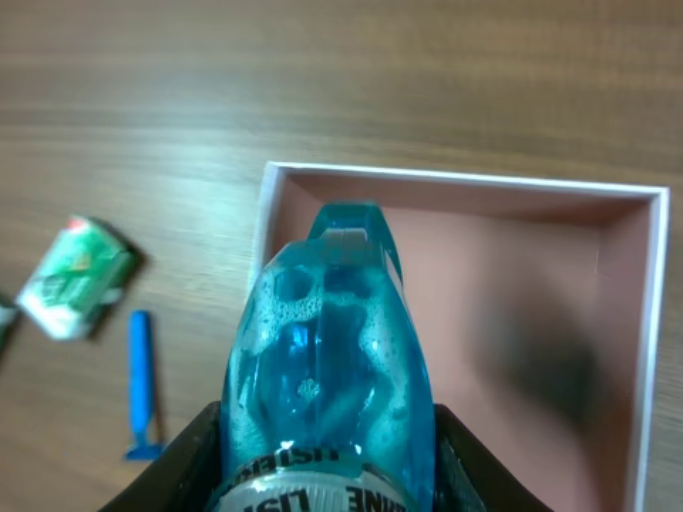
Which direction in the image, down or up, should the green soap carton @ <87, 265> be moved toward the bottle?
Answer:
down
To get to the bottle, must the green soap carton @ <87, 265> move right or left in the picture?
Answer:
right
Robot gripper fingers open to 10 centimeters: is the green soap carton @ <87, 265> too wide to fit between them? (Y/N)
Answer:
N
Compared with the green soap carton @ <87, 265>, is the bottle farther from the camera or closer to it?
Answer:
closer
